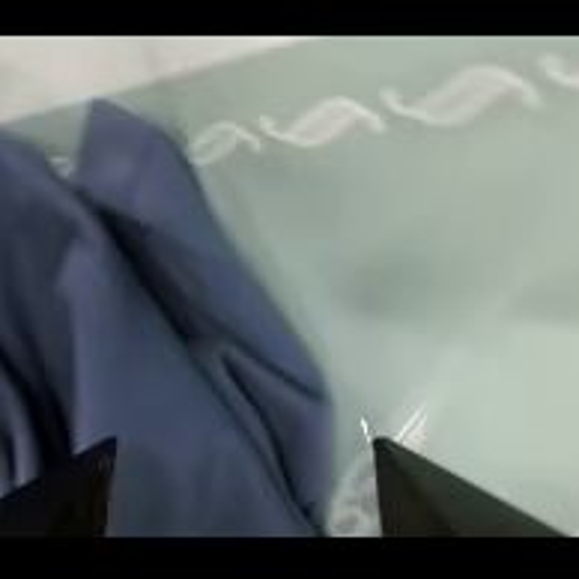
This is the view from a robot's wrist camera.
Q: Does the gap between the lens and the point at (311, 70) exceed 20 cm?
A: no
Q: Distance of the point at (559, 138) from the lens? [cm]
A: Around 14.9 cm.
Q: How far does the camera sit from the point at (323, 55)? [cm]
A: 16.7 cm, roughly.
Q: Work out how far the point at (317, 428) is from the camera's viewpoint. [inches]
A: The camera is 8.4 in from the point at (317, 428).
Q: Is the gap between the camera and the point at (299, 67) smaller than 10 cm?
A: no
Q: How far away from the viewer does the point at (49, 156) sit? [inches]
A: About 9.1 in.
